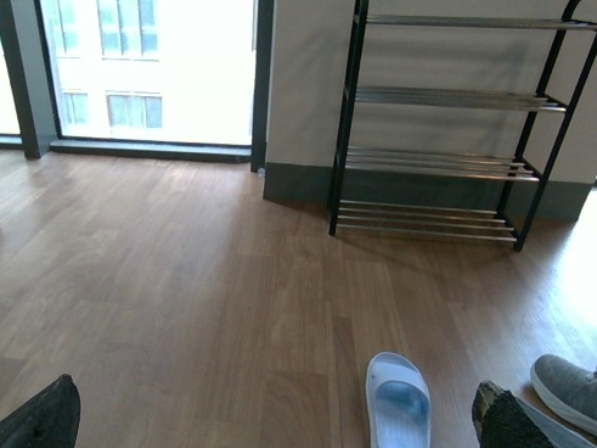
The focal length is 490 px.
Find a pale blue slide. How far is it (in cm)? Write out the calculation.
Location: (399, 413)
Edges: (369, 416), (431, 416)
Span in pixels = 431 - 369 = 62 px
Actual span ~ 8.5 cm
Distance = focal length * actual span / span in pixels = 490 * 8.5 / 62 = 67.2 cm
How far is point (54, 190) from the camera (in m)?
1.545
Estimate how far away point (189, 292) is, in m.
1.011
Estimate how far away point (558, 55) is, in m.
1.095
